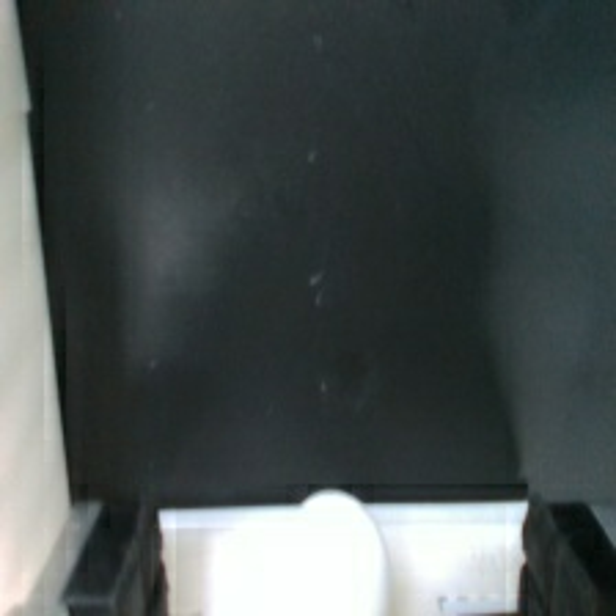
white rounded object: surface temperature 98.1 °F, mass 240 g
1. Let me know the depth of the point @ (303, 248). I need it in millimeters. A rough figure will do. Format: JSON
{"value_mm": 93}
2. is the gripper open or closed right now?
it's open
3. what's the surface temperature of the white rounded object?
its surface temperature is 98.1 °F.
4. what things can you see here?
a big dark panel or surface, a bright white rounded object, a pale surface on the left and two dark gripper fingers.
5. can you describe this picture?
it's a blurry close-up of a large, dark, scuffed surface, with a bright white rounded object at the bottom between two black gripper fingers.
6. What's the length of the vector from the spot at pixel (306, 347) to the point @ (303, 248) (millimeters)? A rough figure will do. Format: JSON
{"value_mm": 14}
